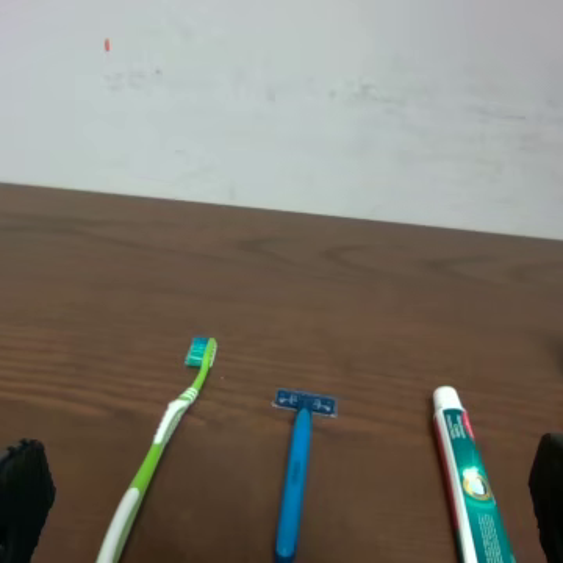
[request] Determine whether the green toothbrush is within 200 millimeters of the end-effector fingertips. Yes or no?
[reply] No
[request] Would the gripper have to move left or right to meet the blue razor?
[reply] To line up with the blue razor, the gripper must shift right.
[request] Is the blue razor beyond where the jaws end up after a 400 millimeters advance along their pointing direction? Yes or no?
[reply] No
